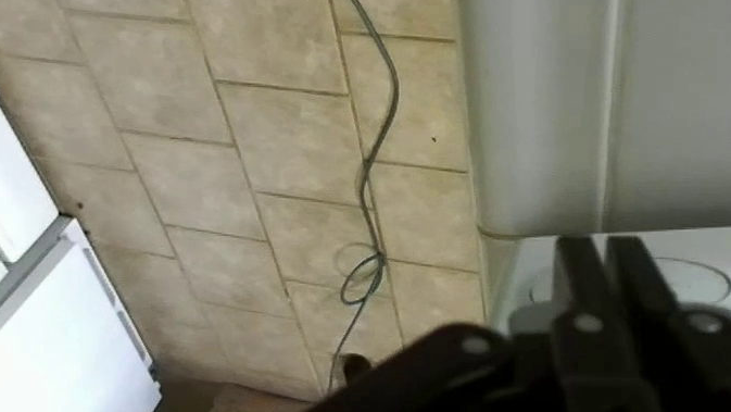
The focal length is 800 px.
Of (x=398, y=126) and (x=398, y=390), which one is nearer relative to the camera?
(x=398, y=390)

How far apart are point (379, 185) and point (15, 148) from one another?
37.57 inches

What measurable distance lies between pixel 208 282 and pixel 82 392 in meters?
0.510

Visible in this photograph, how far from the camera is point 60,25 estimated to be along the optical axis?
178.8cm

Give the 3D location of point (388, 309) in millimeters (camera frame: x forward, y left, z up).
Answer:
(2082, -62, -269)

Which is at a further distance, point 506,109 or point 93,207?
point 93,207

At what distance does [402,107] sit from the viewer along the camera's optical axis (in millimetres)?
1583

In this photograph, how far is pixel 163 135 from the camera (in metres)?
1.921

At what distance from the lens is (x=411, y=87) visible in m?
1.538

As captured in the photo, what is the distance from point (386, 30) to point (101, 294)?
1.388m

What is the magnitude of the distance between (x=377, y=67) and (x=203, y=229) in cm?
81.2

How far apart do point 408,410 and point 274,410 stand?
2595 mm

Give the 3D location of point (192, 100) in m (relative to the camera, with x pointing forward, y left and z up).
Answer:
(1.800, 0.374, 0.231)

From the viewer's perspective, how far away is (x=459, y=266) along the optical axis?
185.3 centimetres

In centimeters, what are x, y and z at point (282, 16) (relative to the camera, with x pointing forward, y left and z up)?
(154.0, 15.3, 35.9)

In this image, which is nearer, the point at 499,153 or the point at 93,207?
the point at 499,153

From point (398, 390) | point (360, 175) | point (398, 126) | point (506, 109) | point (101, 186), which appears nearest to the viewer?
point (398, 390)

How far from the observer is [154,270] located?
2.368 m

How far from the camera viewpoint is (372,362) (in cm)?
229.7

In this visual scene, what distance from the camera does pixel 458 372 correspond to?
0.369ft

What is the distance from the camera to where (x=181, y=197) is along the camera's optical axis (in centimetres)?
207.0

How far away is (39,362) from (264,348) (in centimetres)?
60.8

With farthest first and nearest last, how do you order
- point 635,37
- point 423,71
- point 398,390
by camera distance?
1. point 423,71
2. point 635,37
3. point 398,390
